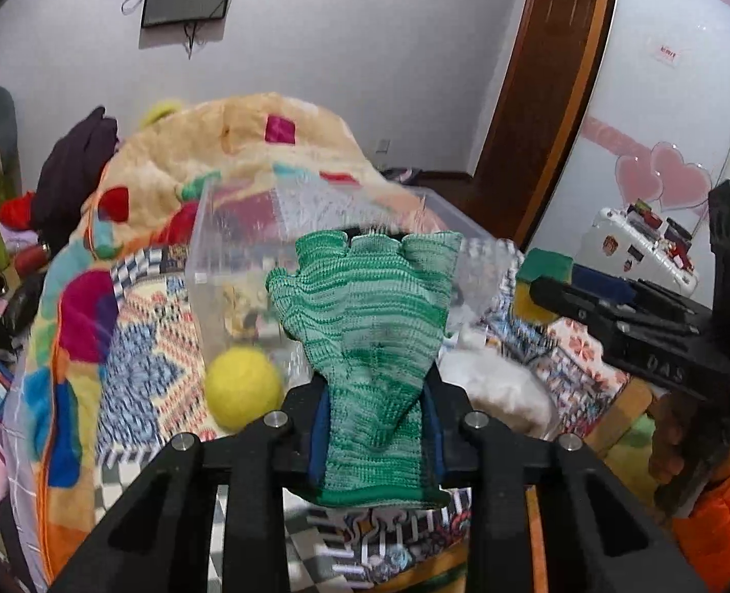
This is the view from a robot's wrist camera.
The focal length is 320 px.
how much further is the point at 476,169 than the green knit glove at 373,320 from the cam
80.7 inches farther.
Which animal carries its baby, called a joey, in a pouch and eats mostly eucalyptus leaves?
That is the koala.
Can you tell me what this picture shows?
A black gripper holds up a green knit glove over a bed with colourful patterned covers, a clear plastic bin and a yellow ball, while another gripper reaches in from the right.
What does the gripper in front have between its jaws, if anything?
It is holding a green and white knit glove.
How far is it from the sponge at 549,263 over to the green knit glove at 373,320?
Estimated: 5.6 inches.
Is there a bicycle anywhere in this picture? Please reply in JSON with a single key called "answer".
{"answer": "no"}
